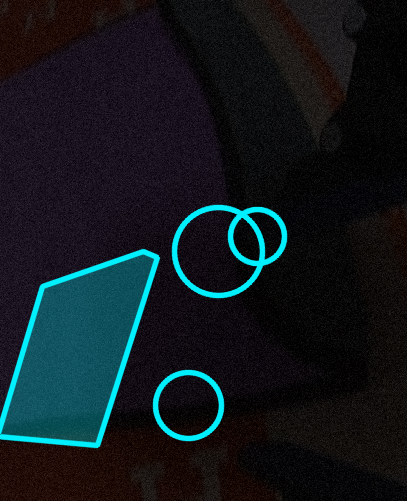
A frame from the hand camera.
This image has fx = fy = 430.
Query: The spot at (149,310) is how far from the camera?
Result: 19.0 centimetres
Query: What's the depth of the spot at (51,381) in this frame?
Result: 19.2 centimetres
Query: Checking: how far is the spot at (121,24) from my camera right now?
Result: 29.8 centimetres
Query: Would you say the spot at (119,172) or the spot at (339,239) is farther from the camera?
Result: the spot at (119,172)
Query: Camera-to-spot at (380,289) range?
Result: 16.5 centimetres
